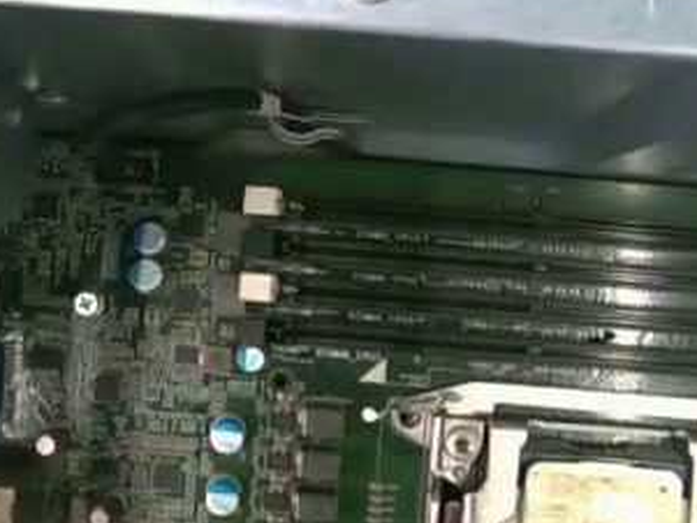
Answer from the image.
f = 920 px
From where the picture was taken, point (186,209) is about 22.7 cm away.
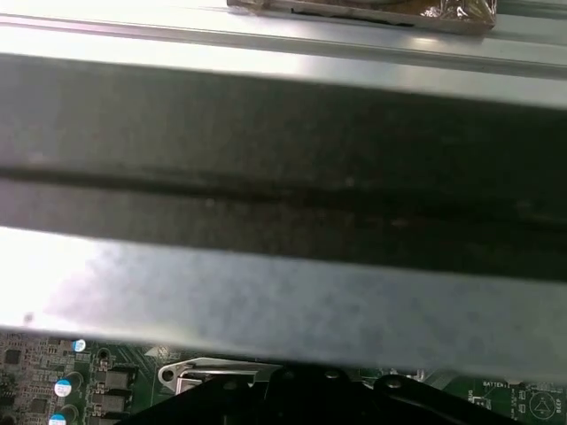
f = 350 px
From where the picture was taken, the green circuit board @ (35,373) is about 16.4 cm away.
